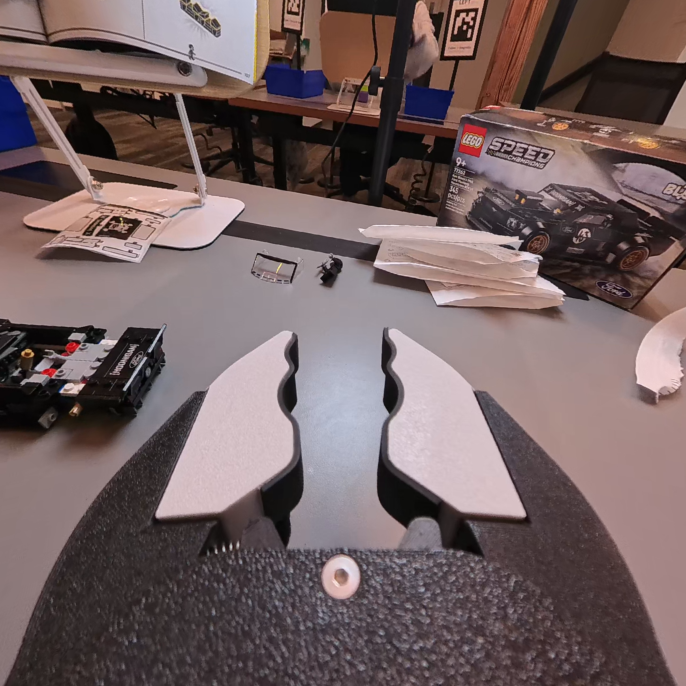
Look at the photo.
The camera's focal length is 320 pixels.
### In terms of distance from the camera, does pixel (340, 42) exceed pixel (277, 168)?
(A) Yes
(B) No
(B) No

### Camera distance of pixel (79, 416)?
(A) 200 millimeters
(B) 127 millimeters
(A) 200 millimeters

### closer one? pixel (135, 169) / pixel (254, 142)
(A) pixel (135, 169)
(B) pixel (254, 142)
(A) pixel (135, 169)

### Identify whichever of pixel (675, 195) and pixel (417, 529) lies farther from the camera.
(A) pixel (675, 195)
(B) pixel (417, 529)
(A) pixel (675, 195)

